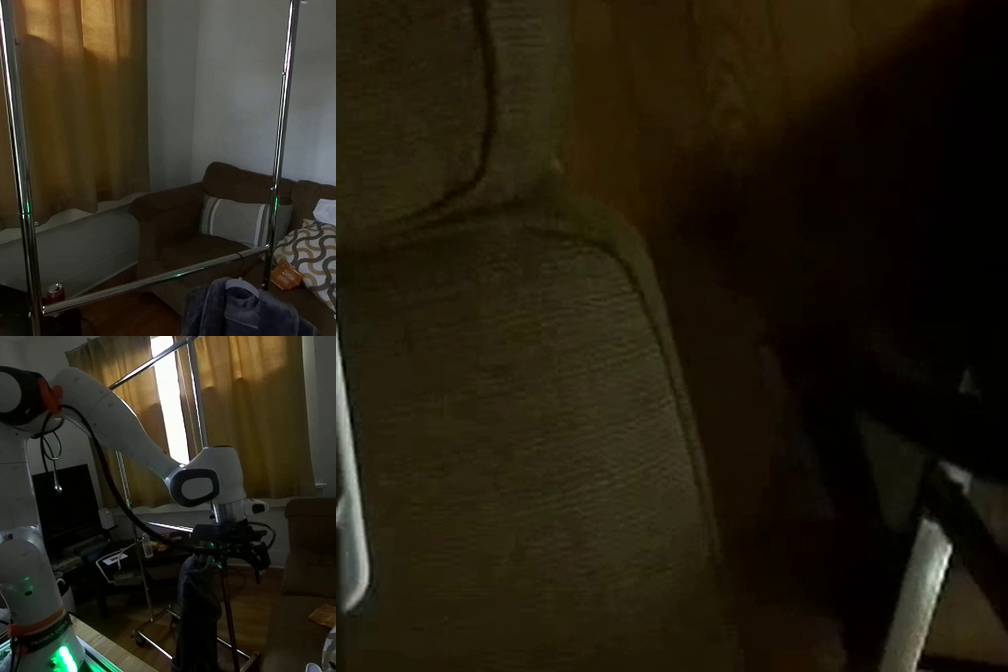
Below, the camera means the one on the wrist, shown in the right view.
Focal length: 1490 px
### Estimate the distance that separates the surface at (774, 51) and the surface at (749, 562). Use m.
around 0.375 metres

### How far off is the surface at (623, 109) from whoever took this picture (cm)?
around 101.8 centimetres

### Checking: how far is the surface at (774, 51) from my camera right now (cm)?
around 102.4 centimetres

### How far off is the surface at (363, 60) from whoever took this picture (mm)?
around 556 millimetres

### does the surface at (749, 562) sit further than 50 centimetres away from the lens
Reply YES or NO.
YES

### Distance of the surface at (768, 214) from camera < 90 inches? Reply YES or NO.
YES

